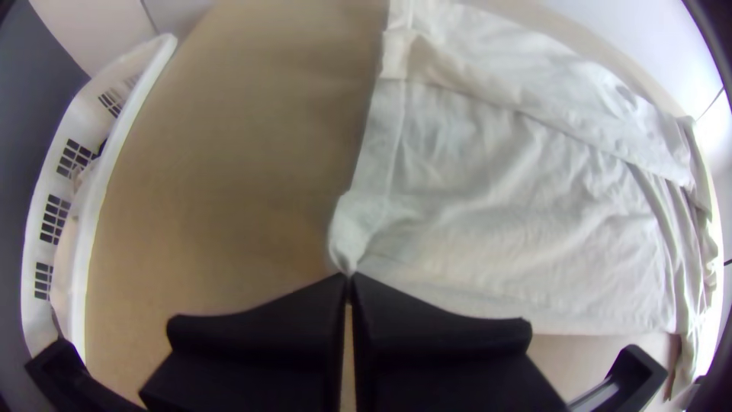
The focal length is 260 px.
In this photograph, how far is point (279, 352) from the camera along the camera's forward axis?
38 mm

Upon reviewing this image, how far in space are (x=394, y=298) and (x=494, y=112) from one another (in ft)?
0.527

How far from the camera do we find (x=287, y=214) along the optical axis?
14.9 centimetres

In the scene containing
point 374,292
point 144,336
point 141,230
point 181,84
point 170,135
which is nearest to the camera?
point 374,292

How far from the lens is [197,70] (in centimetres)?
20.6

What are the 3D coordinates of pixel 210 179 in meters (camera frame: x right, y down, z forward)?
(-0.093, -0.022, 0.162)

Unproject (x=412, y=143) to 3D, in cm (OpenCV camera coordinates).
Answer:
(4.0, -4.2, 15.6)

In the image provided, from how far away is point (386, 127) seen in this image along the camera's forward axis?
0.526ft

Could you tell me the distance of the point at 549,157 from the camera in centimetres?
14.5

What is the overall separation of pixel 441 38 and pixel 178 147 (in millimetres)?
240

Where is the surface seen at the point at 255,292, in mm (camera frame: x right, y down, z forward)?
(-52, 46, 137)

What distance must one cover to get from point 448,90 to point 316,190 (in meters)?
0.120

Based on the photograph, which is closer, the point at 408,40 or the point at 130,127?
the point at 408,40

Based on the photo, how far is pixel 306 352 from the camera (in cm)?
3.8

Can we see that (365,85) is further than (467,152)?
Yes

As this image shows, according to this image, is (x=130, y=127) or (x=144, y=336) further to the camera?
(x=130, y=127)

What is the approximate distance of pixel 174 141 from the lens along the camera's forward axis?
0.178m

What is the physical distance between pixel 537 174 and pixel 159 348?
11.16 inches

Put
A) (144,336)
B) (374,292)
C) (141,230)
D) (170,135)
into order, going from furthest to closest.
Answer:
(170,135), (141,230), (144,336), (374,292)

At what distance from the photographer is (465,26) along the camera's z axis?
190 mm

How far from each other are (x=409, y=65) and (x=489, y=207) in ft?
0.360

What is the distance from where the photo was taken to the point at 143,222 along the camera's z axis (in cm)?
15.7

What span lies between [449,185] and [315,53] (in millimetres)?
154
